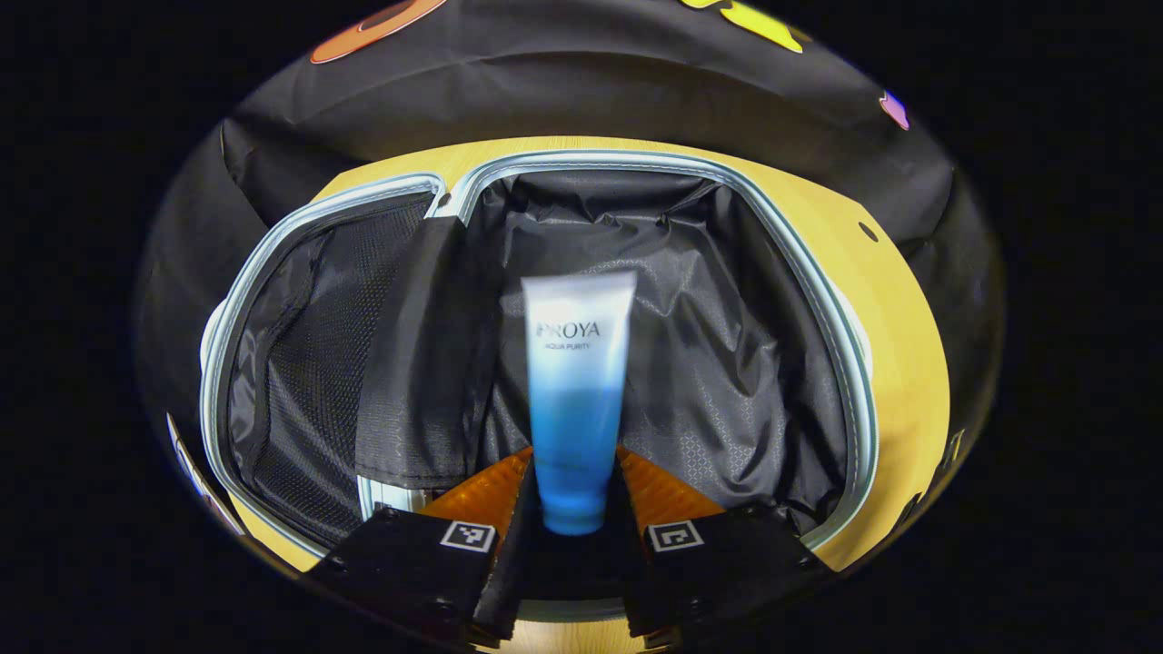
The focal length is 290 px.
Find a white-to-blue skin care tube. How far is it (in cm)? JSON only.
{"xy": [583, 355], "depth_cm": 9.1}
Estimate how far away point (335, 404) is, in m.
0.111
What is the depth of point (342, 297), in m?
0.147
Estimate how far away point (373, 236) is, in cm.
16.7
